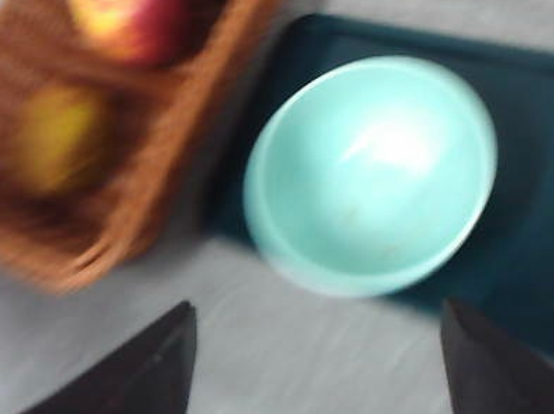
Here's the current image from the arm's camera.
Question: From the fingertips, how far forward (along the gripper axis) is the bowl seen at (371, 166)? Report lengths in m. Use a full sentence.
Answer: Along the tool axis, the bowl seen at (371, 166) sits beyond the tool tip by 0.240 m.

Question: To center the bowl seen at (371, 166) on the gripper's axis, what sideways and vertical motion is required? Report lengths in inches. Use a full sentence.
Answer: Move the gripper 1.3 in to the right and 2.4 in down.

